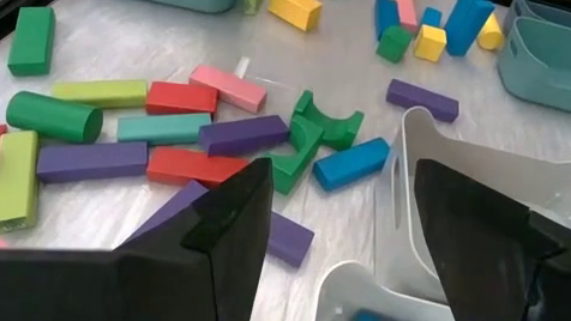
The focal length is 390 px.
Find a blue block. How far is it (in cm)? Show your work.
Pixel: (356, 162)
Endpoints: (347, 149), (358, 179)
Apparent span = √((358 − 347)² + (179 − 149)²) = 32 px
Real span ≈ 2.7 cm
Distance from the camera = focal length × real span / apparent span = 390 × 2.7 / 32 = 32.9 cm
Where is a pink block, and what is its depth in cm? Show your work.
Pixel: (241, 94)
Endpoints: (192, 73), (263, 102)
Apparent span = √((263 − 192)² + (102 − 73)²) = 77 px
Real span ≈ 7.5 cm
Distance from the camera = focal length × real span / apparent span = 390 × 7.5 / 77 = 38.0 cm
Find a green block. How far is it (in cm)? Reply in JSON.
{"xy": [31, 42], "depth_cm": 36.1}
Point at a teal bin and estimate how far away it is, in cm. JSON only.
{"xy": [570, 71], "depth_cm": 52.6}
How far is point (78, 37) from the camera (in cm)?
40.1
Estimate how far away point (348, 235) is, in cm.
30.6
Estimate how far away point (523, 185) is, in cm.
34.4
